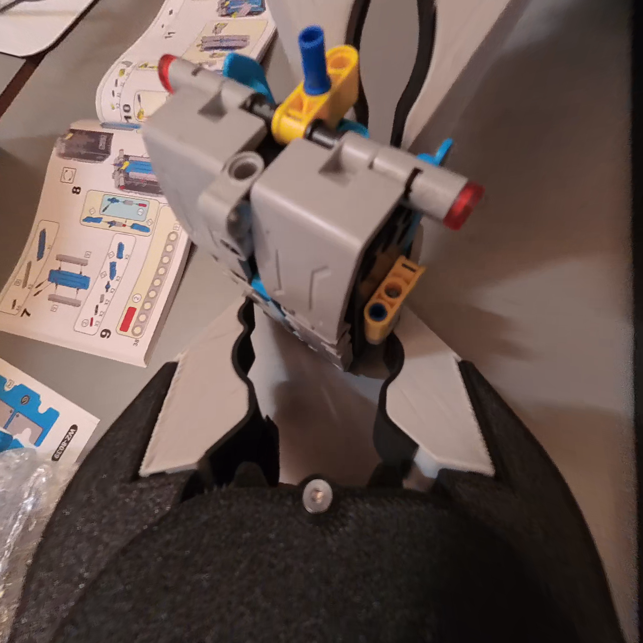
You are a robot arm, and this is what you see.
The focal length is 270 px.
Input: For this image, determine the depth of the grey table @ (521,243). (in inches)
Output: Roughly 6 in.
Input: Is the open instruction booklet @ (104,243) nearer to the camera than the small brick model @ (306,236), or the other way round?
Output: the small brick model
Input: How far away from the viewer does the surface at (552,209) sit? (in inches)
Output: That's 6 in.
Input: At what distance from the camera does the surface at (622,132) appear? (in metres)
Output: It's 0.17 m away.
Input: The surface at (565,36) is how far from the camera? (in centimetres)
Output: Somewhere near 19 cm.
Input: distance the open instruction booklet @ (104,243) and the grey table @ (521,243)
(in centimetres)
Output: Looks like 27 cm.
